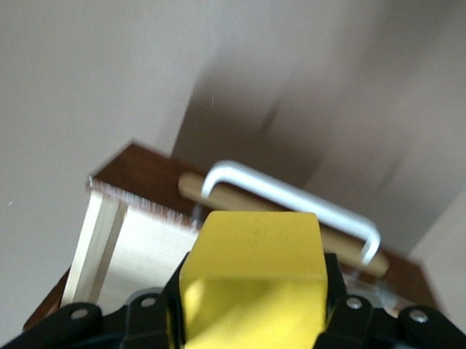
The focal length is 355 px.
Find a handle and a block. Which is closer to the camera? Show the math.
Handle: pixel (293, 197), depth ≈ 30.8 cm
Block: pixel (255, 285), depth ≈ 12.5 cm
Comparison: 12.5 < 30.8
Closer: block
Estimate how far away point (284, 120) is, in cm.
42.6
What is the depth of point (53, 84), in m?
0.425
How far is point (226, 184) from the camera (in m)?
0.318
